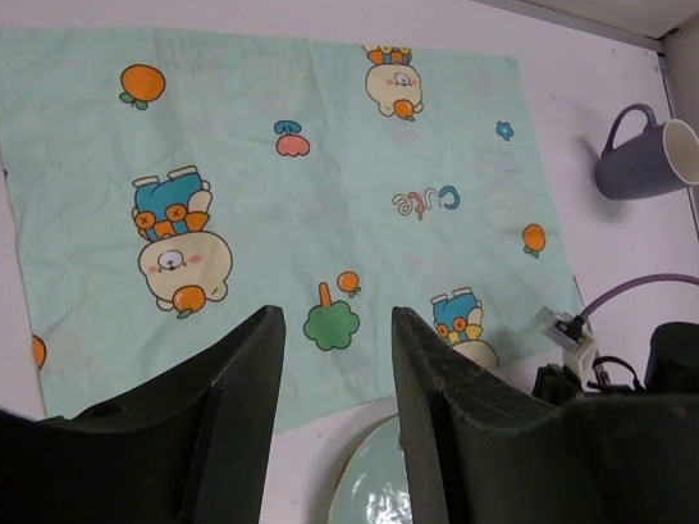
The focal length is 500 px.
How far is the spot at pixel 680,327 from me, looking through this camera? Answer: 42.9 centimeters.
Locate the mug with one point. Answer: 652,158
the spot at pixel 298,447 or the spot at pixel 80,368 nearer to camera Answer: The spot at pixel 80,368.
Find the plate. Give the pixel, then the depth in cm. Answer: 370,510, 43.8 centimeters
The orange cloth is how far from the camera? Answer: I can't answer that: there isn't an orange cloth in the photo.
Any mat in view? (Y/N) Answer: Y.
